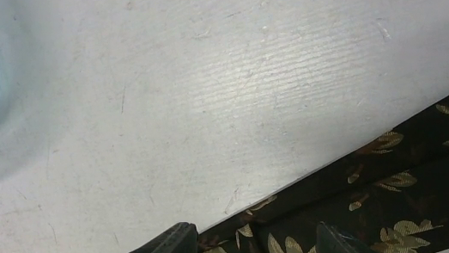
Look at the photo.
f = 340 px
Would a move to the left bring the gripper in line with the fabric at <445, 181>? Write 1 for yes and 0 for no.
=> 0
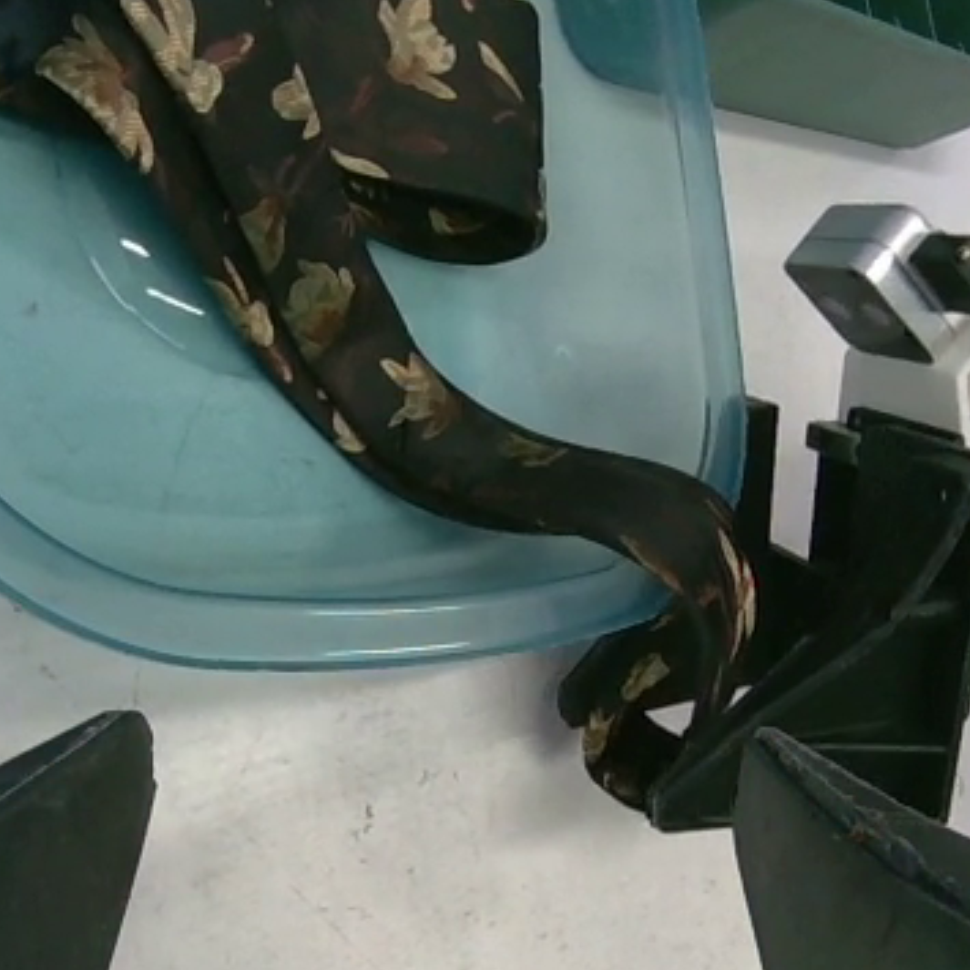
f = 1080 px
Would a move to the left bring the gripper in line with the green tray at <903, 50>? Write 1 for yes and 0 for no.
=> 0
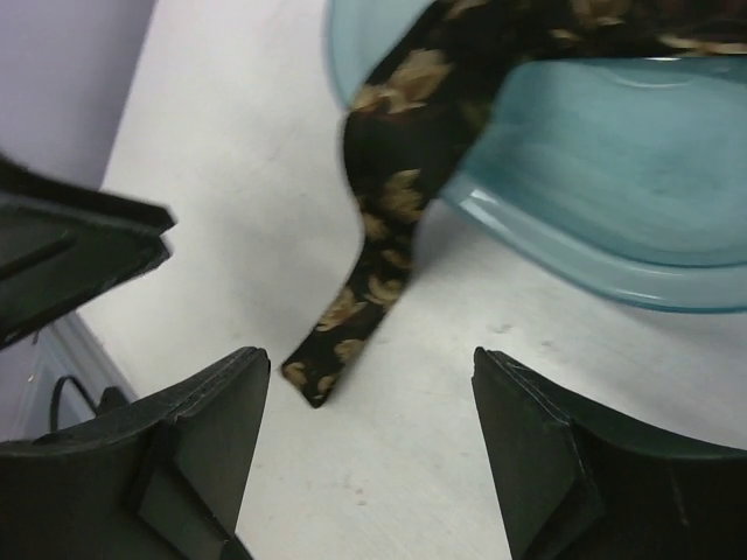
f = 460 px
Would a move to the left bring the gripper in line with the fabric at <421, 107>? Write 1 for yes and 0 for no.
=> 0
